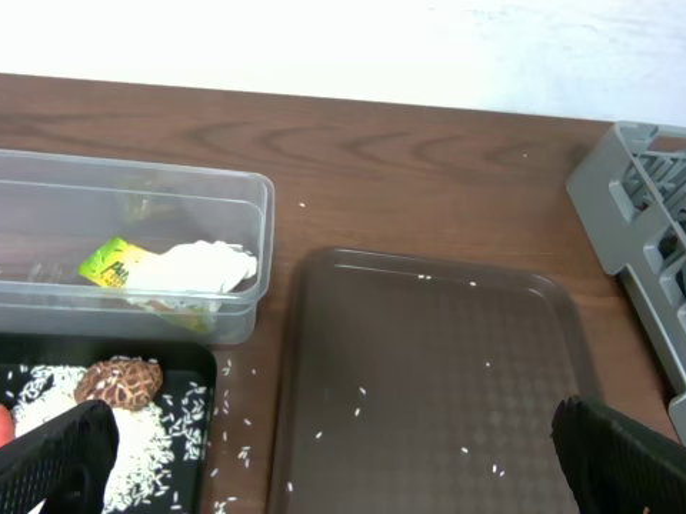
1. What's the distance to the spot at [546, 100] from the camera position? Roughly is fine. Answer in a sentence.
Its depth is about 28 in.
2. What's the distance to the spot at [13, 70] from the camera position? Roughly is fine. Answer in a sentence.
Its depth is about 23 in.
3. What's the distance to the spot at [438, 52] from the camera position? Roughly is fine. Answer in a sentence.
Its depth is about 24 in.
4. What's the distance to the spot at [382, 82] from the camera position? Roughly is fine. Answer in a sentence.
Its depth is about 25 in.
5. What's the distance to the spot at [5, 170] from the camera position? Roughly is fine. Answer in a sentence.
Its depth is about 15 in.
6. What's the distance to the spot at [606, 410] from the camera position? Roughly is fine. Answer in a sentence.
Its depth is about 3 in.
